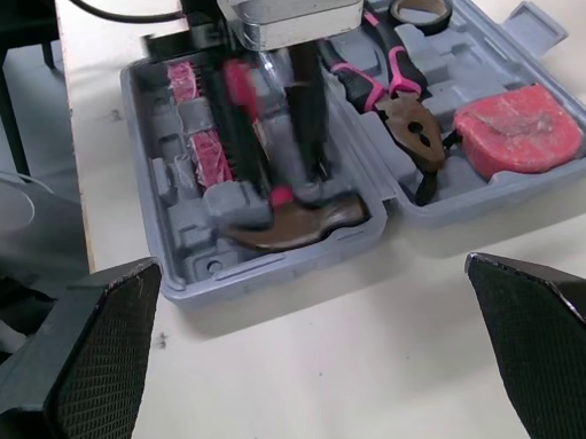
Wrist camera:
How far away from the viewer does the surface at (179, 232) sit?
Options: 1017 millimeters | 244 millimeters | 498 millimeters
244 millimeters
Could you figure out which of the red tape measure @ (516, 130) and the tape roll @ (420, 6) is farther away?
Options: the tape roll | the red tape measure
the tape roll
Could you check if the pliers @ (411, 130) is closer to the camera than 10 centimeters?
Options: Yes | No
No
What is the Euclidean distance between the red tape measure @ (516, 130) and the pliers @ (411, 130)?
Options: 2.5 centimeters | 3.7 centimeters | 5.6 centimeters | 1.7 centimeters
5.6 centimeters
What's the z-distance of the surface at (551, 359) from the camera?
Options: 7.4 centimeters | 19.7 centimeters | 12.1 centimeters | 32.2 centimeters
7.4 centimeters
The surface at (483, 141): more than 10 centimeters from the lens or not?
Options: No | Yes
Yes
